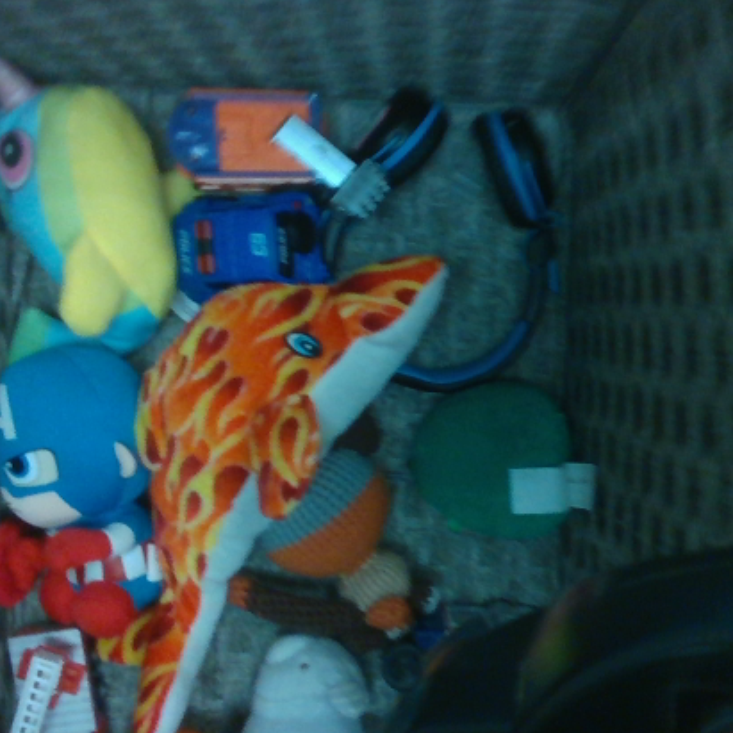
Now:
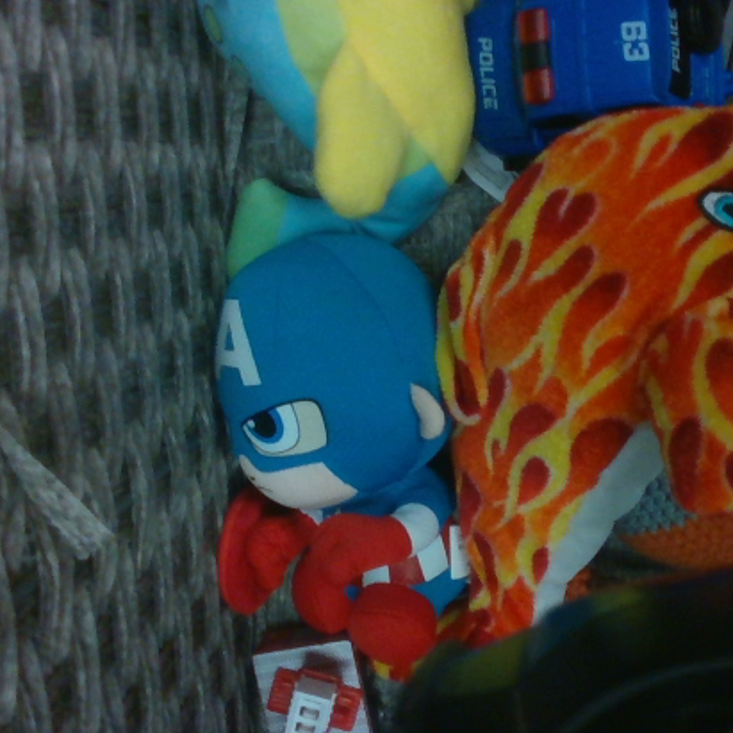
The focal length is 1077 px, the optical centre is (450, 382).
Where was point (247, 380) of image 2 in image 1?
[7, 436]
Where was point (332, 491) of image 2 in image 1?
[62, 513]
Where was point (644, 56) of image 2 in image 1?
[264, 253]
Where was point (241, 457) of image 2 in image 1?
[2, 488]
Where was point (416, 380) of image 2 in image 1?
[119, 439]
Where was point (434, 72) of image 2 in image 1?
[144, 251]
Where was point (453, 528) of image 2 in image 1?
[151, 545]
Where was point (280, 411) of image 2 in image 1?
[28, 456]
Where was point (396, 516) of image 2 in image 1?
[104, 529]
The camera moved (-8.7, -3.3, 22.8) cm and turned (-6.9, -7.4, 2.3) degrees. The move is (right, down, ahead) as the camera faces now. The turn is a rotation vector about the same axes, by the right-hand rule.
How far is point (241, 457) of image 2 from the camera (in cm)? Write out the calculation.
Same point in image 1: (2, 488)
Lens distortion: small
Corrected for the turn = (2, 488) rotated by (6.9, 7.4, -2.3) degrees = (161, 370)
Shift in y = 370 − 457 = -87 px
Pixels from centre = 370 − 382 = -12 px
Depth = (focal length × move down − pixels from centre × move ahead) / shift = (1077 × (-3.3) − (-12) × 22.8) / (-87) = (-3554.1 − (-273.6)) / (-87) = -3280.5 / (-87) = 37.7 cm
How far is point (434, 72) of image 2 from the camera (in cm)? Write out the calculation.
Same point in image 1: (144, 251)
Lens distortion: small
Corrected for the turn = (144, 251) rotated by (6.9, 7.4, -2.3) degrees = (278, 132)
Shift in x = 278 − 434 = -156 px
Pixels from centre = 278 − 450 = -172 px
Depth = (focal length × move right − pixels from centre × move ahead) / shift = (1077 × (-8.7) − (-172) × 22.8) / (-156) = (-9369.9 − (-3921.6)) / (-156) = -5448.3 / (-156) = 34.9 cm
